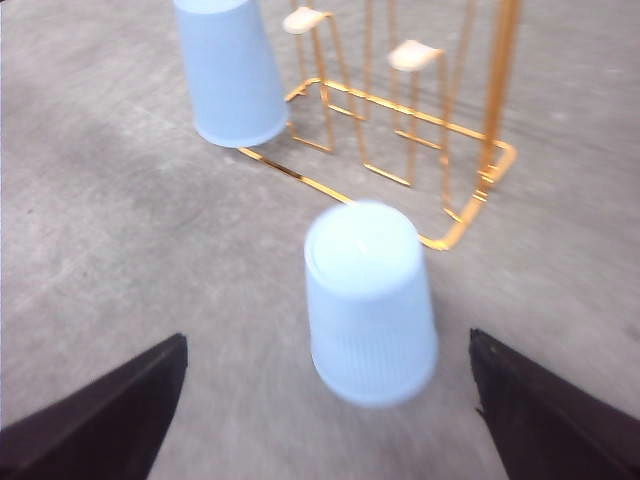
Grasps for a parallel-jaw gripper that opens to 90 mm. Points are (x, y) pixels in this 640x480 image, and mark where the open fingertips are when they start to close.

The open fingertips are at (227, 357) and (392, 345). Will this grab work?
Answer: No

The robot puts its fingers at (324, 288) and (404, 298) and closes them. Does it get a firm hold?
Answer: No

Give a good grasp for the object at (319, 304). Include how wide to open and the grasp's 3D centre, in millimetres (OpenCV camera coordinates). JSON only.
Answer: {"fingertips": [[289, 301], [445, 287]], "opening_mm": 82, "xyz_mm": [20, 29, 237]}

